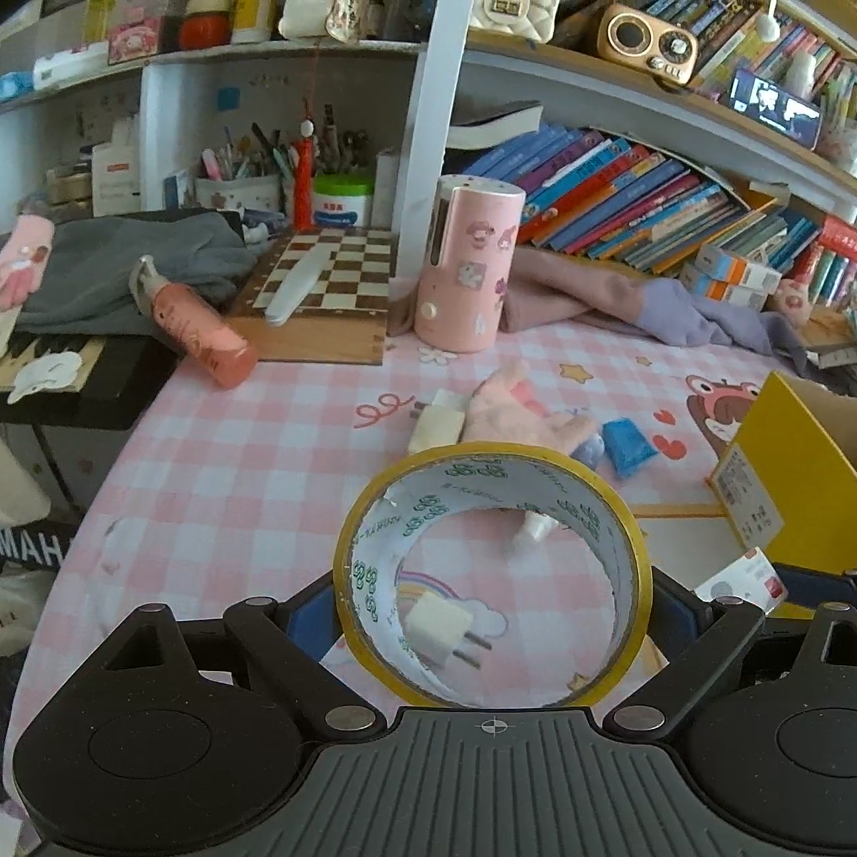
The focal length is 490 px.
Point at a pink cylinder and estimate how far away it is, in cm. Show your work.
Pixel: (463, 284)
Edges: (426, 256), (509, 272)
Size in pixels = √((509 - 426)² + (272 - 256)²) = 85 px
Actual size ≈ 7.7 cm
Depth = focal length · actual size / size in pixels = 490 · 7.7 / 85 = 44.4 cm
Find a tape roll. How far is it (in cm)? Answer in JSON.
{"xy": [437, 483], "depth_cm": 13.7}
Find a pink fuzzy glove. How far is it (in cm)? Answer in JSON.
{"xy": [496, 414], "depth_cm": 33.6}
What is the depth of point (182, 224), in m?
0.431
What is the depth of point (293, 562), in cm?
26.4
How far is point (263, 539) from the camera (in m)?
0.270
